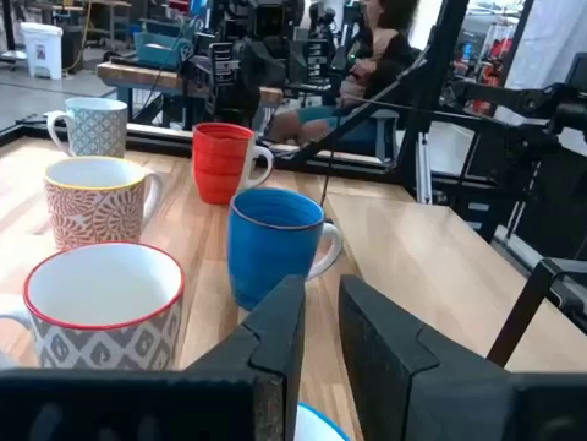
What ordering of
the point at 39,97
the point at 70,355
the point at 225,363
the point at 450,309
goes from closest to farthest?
the point at 225,363 < the point at 70,355 < the point at 450,309 < the point at 39,97

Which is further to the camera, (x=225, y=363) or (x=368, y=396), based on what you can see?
(x=368, y=396)

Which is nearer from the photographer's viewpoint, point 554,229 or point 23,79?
point 554,229

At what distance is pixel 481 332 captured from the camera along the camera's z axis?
0.340 m

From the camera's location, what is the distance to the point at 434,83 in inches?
28.63

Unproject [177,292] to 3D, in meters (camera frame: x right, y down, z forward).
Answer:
(-0.064, 0.040, 0.219)

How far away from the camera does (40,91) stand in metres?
4.169

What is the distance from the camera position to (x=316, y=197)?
68.2 cm

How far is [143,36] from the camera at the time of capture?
6.661ft

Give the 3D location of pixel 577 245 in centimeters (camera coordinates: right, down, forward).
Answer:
(148.0, 13.1, 205.4)

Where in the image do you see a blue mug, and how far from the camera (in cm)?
(275, 245), 33.4 cm

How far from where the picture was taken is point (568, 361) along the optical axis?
32.3 cm

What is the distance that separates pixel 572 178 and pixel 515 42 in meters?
2.103

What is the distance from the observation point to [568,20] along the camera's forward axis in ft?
6.935

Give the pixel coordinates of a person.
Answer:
(385,49)

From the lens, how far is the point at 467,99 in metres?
0.878

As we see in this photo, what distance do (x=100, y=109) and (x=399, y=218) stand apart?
0.439 metres

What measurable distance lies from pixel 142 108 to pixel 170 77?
15.65 inches

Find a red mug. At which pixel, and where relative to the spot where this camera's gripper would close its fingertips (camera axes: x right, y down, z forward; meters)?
(224, 159), offset (-0.104, -0.103, 0.432)

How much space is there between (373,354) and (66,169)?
0.380 m
